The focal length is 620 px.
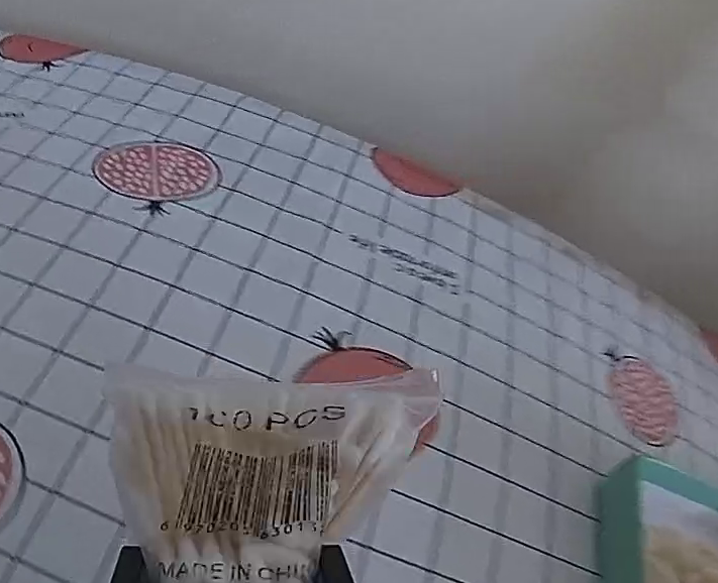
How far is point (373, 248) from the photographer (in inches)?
13.80

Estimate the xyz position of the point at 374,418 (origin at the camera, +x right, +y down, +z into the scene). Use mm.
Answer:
(4, 28, 139)

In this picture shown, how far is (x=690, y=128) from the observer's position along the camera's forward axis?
0.427 m

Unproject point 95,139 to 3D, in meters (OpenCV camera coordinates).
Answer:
(-0.150, -0.096, 0.339)

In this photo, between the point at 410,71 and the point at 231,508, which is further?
the point at 410,71

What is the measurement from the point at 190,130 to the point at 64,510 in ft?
0.844

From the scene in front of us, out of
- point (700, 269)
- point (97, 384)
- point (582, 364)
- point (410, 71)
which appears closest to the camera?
point (97, 384)

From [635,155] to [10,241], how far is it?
438 mm

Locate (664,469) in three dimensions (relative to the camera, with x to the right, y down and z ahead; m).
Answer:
(0.159, 0.080, 0.279)

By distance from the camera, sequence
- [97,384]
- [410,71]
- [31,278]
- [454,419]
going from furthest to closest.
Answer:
[410,71] > [454,419] > [31,278] > [97,384]

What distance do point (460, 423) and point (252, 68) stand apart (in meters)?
0.329

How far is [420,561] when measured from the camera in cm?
22.9

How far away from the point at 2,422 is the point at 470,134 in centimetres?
39.3

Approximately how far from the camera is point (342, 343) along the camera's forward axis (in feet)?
0.960

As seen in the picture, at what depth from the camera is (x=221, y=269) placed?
0.297 m

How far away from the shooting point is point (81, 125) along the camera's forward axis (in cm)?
34.5

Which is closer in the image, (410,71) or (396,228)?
(396,228)

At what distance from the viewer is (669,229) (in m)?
0.480

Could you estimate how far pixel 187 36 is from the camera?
1.514ft

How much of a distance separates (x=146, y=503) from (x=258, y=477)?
2.4 centimetres

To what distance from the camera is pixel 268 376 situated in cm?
26.3

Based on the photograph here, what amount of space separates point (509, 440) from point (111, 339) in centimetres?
19.0

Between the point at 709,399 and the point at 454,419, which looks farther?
the point at 709,399
